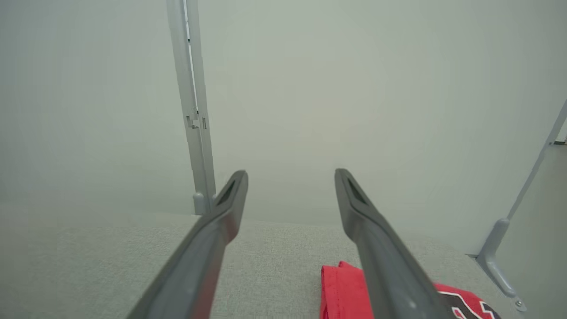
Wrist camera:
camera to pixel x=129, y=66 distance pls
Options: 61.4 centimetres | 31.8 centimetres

61.4 centimetres

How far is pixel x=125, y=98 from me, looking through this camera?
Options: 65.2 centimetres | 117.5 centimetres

65.2 centimetres

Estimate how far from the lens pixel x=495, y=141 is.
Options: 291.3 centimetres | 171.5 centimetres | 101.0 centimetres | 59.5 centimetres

59.5 centimetres

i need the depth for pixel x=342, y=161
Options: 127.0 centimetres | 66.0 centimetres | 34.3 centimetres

66.0 centimetres

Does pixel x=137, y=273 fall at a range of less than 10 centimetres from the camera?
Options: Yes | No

No

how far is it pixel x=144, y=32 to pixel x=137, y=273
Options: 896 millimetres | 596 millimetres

596 millimetres

